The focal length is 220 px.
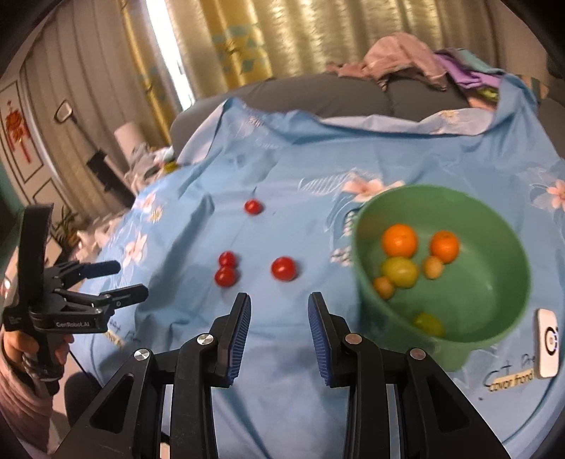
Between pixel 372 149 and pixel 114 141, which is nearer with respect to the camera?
pixel 372 149

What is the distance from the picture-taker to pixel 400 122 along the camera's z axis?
17.54 inches

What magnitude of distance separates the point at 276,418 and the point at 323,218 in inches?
10.82

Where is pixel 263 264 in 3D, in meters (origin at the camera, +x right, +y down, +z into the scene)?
(-0.025, 0.030, 0.298)

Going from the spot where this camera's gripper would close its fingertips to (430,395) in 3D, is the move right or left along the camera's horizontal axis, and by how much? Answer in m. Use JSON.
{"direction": "right", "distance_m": 0.045}

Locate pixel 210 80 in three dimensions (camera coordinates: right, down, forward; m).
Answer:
(-0.364, -0.832, 0.848)

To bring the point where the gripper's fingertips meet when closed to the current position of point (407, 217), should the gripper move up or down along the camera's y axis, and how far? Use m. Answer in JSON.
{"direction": "up", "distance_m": 0.068}

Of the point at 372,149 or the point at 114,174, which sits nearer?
the point at 372,149

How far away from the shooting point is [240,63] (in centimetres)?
75.8

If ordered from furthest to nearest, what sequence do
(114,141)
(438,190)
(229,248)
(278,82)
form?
(114,141)
(278,82)
(229,248)
(438,190)

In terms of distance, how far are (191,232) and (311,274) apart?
229mm

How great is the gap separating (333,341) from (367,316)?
0.401 ft

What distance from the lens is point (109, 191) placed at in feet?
3.62

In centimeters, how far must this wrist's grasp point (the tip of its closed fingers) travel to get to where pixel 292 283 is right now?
13.5

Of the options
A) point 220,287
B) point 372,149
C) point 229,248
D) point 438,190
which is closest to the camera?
point 438,190

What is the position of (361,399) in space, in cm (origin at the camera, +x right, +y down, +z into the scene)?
(2.3, 4.5, 4.8)

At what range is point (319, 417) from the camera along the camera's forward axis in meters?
0.14

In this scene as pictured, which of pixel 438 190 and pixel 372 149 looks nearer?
pixel 438 190

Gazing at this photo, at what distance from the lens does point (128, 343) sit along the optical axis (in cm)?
21.7

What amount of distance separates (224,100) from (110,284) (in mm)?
625

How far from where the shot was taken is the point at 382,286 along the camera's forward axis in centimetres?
20.5

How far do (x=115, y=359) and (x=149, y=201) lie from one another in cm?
44.6

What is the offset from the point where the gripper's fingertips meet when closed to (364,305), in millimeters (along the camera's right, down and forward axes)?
(74, 21, 52)

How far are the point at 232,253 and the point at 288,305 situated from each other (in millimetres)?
116

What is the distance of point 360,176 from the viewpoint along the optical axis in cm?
36.7

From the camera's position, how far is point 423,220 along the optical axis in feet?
0.79

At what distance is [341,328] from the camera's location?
0.09 m
